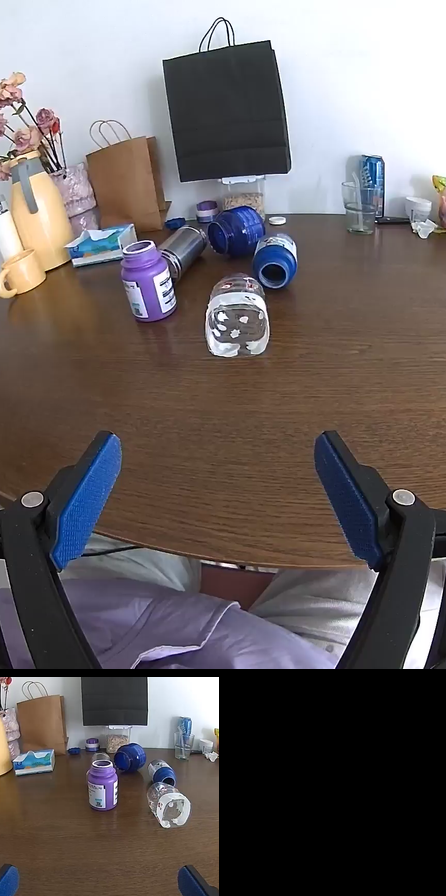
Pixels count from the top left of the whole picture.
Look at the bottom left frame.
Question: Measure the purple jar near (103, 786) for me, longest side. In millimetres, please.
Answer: Roughly 107 mm.

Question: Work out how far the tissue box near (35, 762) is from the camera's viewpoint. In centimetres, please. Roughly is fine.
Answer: 58 cm or so.

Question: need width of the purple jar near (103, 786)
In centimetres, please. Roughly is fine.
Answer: About 6 cm, judging by the image.

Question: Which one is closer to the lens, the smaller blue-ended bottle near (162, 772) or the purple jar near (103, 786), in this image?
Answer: The purple jar is nearer the lens.

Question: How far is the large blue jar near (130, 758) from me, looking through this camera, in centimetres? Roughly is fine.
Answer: The camera is 53 cm from the large blue jar near (130, 758).

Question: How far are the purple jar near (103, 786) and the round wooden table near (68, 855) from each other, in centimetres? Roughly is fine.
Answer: That's roughly 15 cm.

